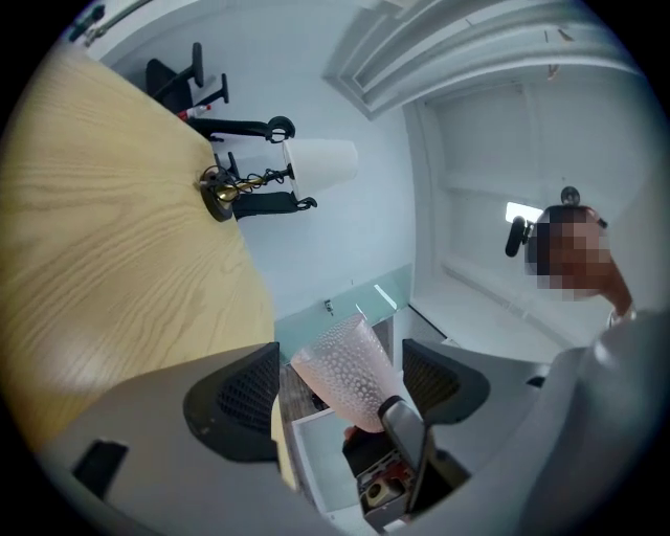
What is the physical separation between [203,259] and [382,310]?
2.504 metres

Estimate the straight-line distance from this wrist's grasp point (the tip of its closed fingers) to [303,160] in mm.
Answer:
349

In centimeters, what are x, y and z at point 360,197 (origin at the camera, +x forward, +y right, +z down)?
(159.9, 25.4, -73.2)

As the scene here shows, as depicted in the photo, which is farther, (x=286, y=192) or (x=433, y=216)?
(x=433, y=216)

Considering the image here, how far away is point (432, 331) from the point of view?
211.0cm

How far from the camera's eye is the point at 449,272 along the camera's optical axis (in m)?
2.750

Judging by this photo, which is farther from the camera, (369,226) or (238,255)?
(369,226)

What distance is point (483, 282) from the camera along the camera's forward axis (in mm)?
2102

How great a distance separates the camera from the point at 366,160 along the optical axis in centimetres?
145.7

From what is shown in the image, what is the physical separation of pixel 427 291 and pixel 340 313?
170.2cm

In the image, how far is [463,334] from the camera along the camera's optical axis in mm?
1812

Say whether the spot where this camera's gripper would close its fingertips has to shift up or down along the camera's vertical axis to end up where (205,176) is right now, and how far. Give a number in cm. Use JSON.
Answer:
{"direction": "up", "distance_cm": 24.6}

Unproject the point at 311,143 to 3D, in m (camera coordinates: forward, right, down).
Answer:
(0.303, -0.058, -0.276)

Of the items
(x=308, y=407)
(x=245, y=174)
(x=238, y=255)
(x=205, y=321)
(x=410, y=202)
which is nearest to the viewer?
(x=205, y=321)

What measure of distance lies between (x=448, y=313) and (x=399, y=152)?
2.431 meters

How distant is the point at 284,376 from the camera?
197.0 centimetres

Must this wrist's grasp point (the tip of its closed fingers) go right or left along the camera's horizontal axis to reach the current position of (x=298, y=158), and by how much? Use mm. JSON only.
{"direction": "left", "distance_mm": 89}

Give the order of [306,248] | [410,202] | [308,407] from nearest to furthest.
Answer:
[306,248]
[410,202]
[308,407]

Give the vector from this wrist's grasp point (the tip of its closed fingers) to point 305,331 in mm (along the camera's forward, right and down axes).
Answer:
(1923, -440, 843)

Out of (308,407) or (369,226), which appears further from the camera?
(308,407)

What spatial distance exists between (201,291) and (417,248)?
260.1 cm

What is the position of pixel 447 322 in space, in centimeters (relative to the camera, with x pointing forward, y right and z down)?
(204.8, 169.0, 87.9)

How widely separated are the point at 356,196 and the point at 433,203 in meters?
1.433

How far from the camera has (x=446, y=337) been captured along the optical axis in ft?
6.158

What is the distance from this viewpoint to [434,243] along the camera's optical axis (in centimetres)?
248.8

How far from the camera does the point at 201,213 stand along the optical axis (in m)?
0.253

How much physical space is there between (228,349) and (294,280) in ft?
4.993
